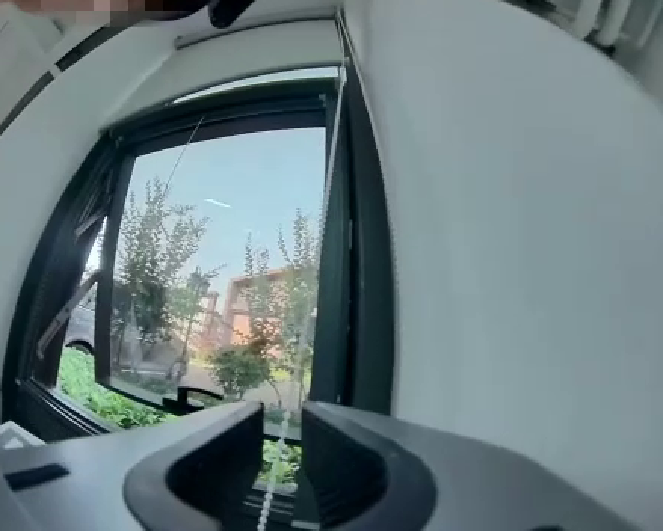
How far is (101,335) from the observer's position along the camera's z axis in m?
0.422

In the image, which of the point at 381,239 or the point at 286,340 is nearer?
the point at 381,239

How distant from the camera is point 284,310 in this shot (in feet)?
1.503

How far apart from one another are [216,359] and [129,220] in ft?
1.612

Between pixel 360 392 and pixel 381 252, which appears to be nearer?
pixel 360 392

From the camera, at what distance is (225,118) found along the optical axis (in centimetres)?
49.0

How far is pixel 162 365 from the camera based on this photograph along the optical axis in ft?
1.395

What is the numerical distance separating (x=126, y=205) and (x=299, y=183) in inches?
21.14

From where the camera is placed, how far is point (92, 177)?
16.22 inches

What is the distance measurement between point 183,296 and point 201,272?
0.250 ft

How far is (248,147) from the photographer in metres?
0.551

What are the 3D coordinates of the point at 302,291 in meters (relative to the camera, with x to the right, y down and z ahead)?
(-0.058, 0.054, 0.466)

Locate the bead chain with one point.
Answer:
[263, 512]

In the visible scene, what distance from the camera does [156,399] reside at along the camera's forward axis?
1.313 ft

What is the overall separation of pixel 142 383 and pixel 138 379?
20 millimetres

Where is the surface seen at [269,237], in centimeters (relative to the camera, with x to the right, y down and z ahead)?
(-13.6, -6.4, 49.5)

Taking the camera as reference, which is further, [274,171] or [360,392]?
[274,171]

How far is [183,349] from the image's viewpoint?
1.435 ft
